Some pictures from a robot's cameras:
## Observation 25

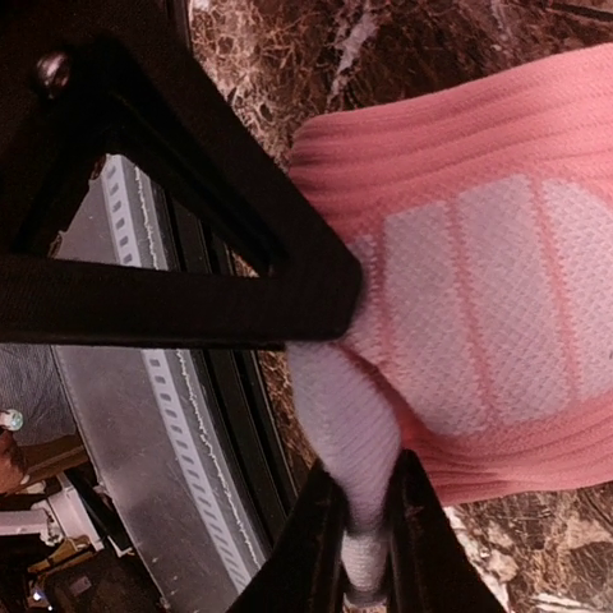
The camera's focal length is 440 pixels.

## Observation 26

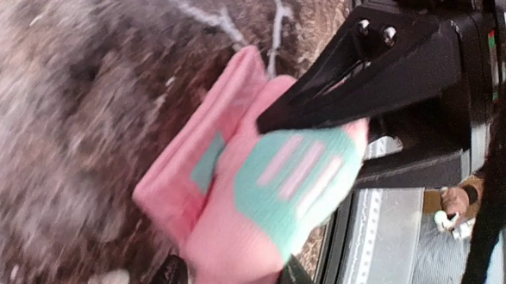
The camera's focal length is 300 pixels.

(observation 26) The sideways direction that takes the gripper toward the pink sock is left.
